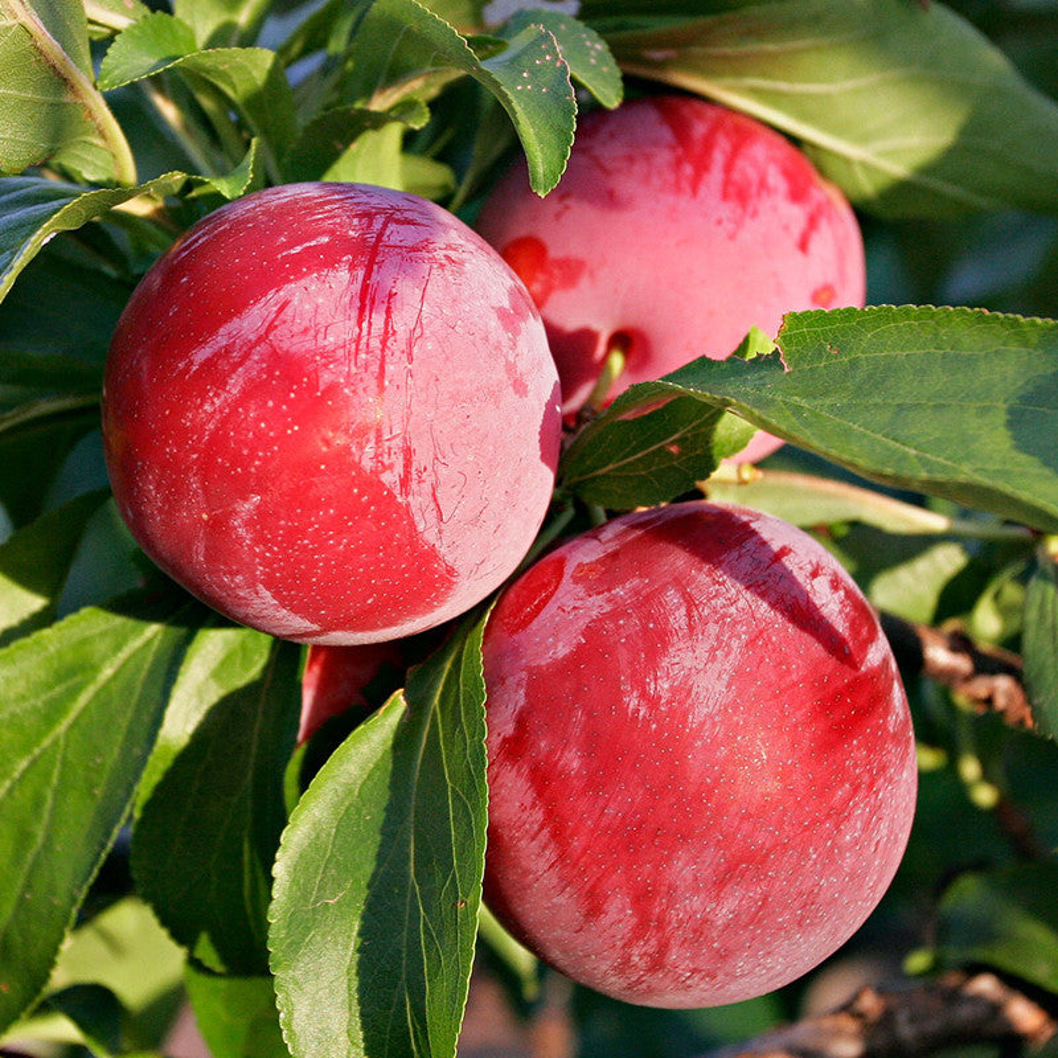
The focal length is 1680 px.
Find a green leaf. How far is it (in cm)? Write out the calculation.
Pixel: (220, 798)
Endpoints: (201, 962), (241, 628)
Span in pixels = √((241 - 201)² + (962 - 628)²) = 336 px
Physical span ≈ 4.2 cm
Depth = focal length × physical span / span in pixels = 1680 × 4.2 / 336 = 21.0 cm
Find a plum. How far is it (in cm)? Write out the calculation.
Pixel: (691, 755)
Endpoints: (691, 1005), (694, 501)
Span in pixels = √((694 - 691)² + (1005 - 501)²) = 504 px
Physical span ≈ 5.6 cm
Depth = focal length × physical span / span in pixels = 1680 × 5.6 / 504 = 18.7 cm
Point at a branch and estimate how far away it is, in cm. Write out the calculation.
Pixel: (963, 668)
Endpoints: (881, 620), (1030, 709)
Span in pixels = √((1030 - 881)² + (709 - 620)²) = 174 px
Physical span ≈ 2.5 cm
Depth = focal length × physical span / span in pixels = 1680 × 2.5 / 174 = 24.1 cm
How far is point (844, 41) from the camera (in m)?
0.228
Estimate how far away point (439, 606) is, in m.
0.185
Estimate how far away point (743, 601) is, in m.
0.188
